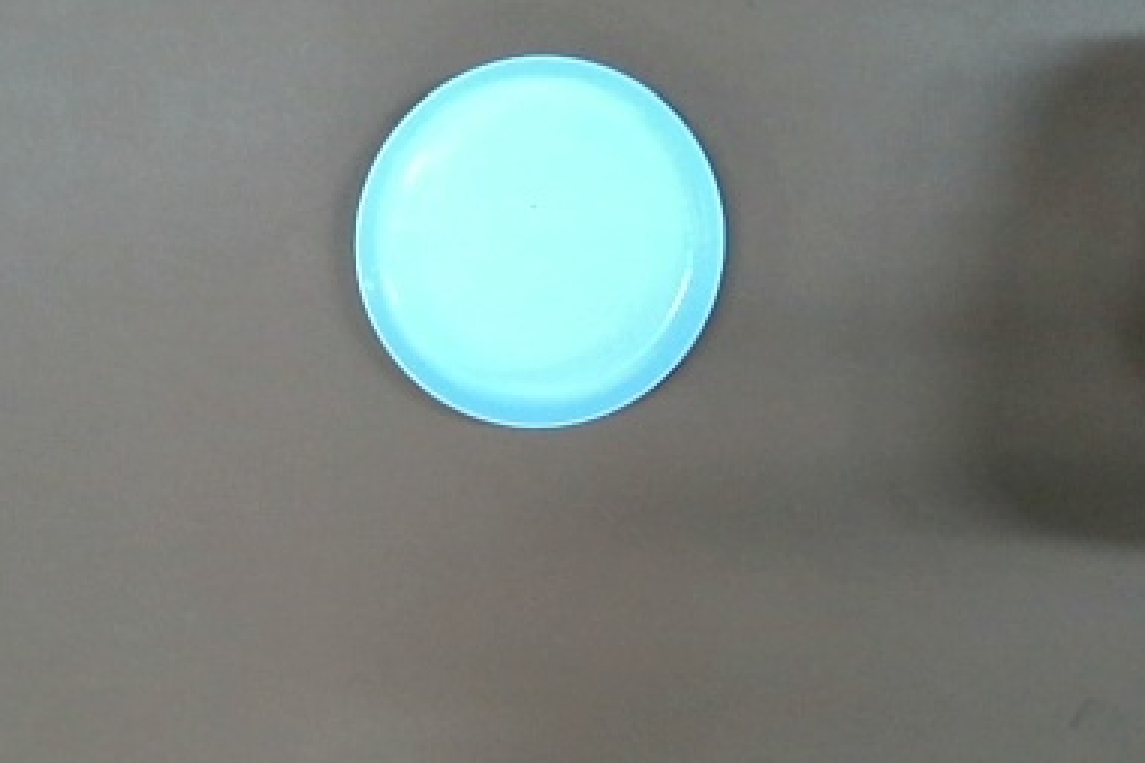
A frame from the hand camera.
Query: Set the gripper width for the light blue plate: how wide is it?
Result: 18.6 cm
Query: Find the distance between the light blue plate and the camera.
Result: 60.1 cm
